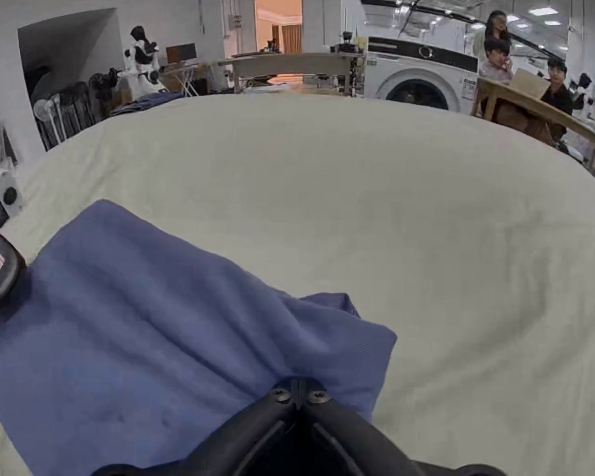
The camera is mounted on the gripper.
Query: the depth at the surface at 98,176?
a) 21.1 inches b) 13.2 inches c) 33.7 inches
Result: b
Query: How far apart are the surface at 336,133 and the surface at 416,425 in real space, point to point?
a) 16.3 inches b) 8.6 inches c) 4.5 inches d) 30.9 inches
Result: a
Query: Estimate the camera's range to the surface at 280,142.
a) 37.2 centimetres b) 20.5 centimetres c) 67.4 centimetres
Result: a
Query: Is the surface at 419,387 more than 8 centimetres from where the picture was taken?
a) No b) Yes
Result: b
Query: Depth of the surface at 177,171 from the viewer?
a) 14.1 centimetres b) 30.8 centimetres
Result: b
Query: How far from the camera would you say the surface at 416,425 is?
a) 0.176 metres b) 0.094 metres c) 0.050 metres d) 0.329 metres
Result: b
